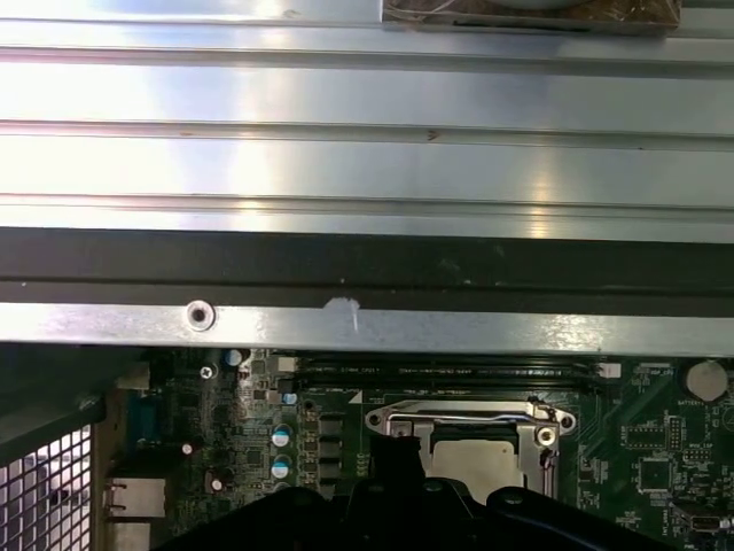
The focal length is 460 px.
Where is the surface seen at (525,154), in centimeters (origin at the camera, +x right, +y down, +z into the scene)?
(9.0, -7.0, 25.2)

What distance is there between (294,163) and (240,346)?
193mm

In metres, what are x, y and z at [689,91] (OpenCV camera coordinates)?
(0.181, -0.105, 0.250)

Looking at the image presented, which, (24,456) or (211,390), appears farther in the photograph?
(211,390)

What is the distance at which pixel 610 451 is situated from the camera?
22.2 centimetres

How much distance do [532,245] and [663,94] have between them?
24.7cm

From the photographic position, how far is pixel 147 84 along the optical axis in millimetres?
245

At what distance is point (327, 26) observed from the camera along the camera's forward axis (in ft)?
0.81

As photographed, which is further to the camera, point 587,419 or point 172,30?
point 172,30

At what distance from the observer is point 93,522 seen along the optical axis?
18.5 cm

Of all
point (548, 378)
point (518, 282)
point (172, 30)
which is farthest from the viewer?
point (172, 30)

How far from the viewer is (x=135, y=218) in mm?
249

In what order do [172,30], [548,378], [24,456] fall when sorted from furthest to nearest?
[172,30] → [548,378] → [24,456]

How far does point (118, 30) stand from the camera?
245 millimetres

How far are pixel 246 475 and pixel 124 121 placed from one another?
197 millimetres

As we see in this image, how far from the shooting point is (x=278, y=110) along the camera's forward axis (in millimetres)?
247

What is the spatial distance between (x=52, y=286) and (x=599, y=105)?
0.27 m

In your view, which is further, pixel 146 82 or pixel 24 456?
pixel 146 82

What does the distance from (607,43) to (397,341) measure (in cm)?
25.9

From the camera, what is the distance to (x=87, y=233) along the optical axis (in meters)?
0.07

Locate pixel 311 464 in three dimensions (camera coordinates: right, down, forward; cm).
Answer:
(-2.6, 8.9, 22.0)

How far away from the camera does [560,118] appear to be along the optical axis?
25.0 cm

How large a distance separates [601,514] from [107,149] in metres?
0.32
